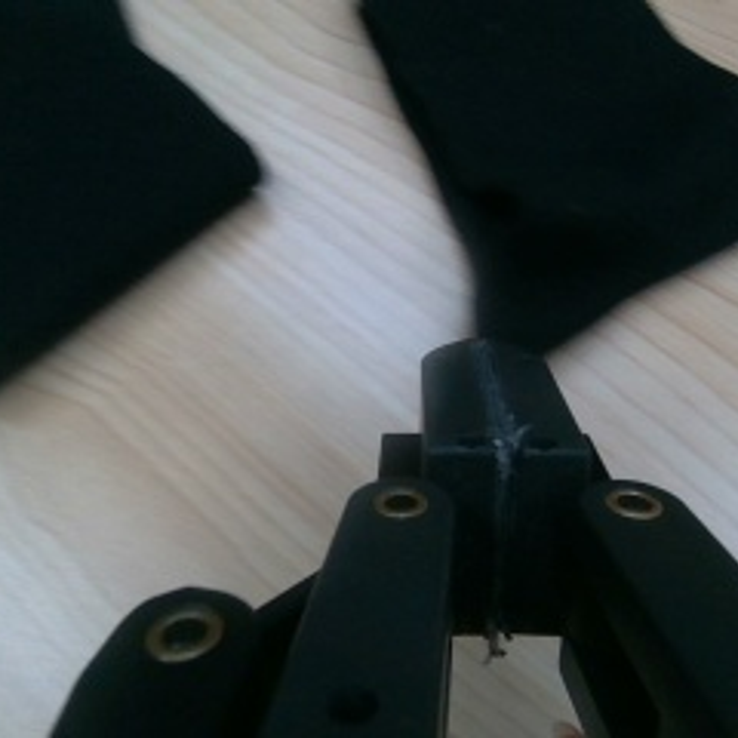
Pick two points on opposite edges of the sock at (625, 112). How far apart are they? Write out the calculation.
Real size ≈ 8.1 cm
Endpoints: (436, 182), (730, 74)
Size in the image = √((730 - 436)² + (182 - 74)²) = 313 px
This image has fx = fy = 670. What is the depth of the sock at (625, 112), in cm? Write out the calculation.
Distance = focal length · real size / size in the image = 670 · 8.1 / 313 = 17.3 cm
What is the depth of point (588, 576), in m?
0.068
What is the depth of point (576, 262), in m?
0.142
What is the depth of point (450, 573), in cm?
6.2
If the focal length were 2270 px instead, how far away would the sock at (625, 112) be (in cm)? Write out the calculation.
Distance = focal length · real size / size in the image = 2270 · 8.1 / 313 = 58.7 cm
